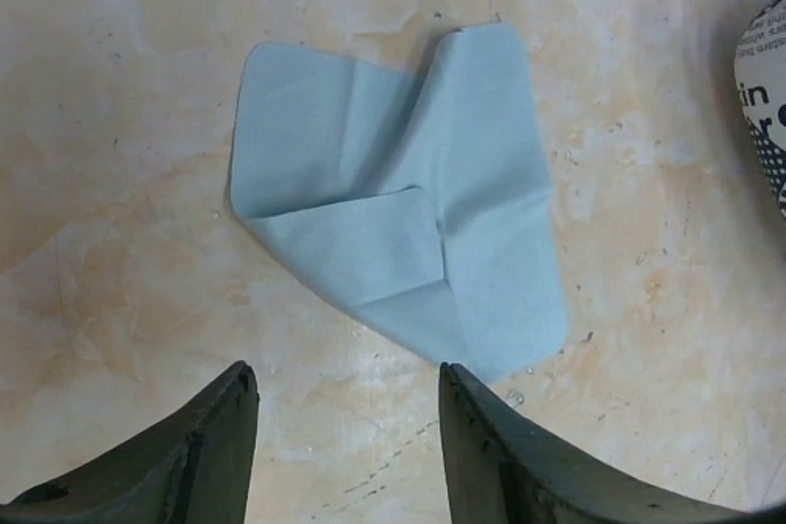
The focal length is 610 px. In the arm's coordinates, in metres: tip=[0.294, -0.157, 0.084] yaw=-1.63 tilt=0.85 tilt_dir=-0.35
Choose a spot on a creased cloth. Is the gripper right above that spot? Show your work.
Creased cloth: at (398, 192)
Spot straight below the gripper: (287, 343)
Offset right in the picture ~ 0.040 m
Offset up in the picture ~ 0.054 m
Picture right, in the arm's axes = (cos(yaw), sin(yaw)) = (cos(-1.63), sin(-1.63)) = (-0.059, -0.998)
Picture up, in the arm's axes = (-sin(yaw), cos(yaw)) = (0.998, -0.059)
Move = offset right * picture right + offset up * picture up = 0.040 * (-0.059, -0.998) + 0.054 * (0.998, -0.059) = (0.052, -0.043) m
Goal = tip + move = (0.294, -0.157) + (0.052, -0.043) = (0.346, -0.200) m
Distance to move = sqrt(0.052**2 + (-0.043)**2) = 0.067 m
Lined up (within 0.02 m)? 0.067 >= 0.02, so no
